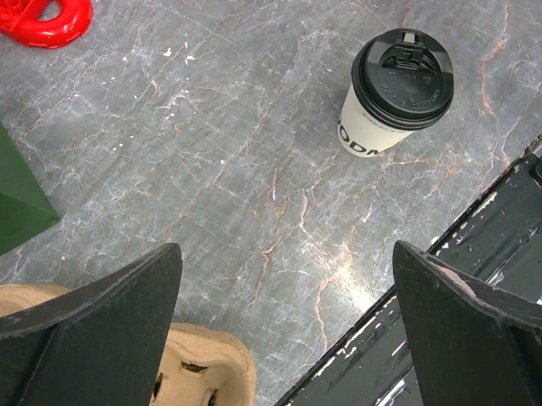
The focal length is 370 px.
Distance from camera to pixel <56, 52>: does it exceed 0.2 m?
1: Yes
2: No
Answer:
1: Yes
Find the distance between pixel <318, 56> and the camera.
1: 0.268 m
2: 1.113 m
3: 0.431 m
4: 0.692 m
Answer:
3: 0.431 m
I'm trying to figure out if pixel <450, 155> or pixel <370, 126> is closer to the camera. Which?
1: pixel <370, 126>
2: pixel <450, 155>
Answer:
1: pixel <370, 126>
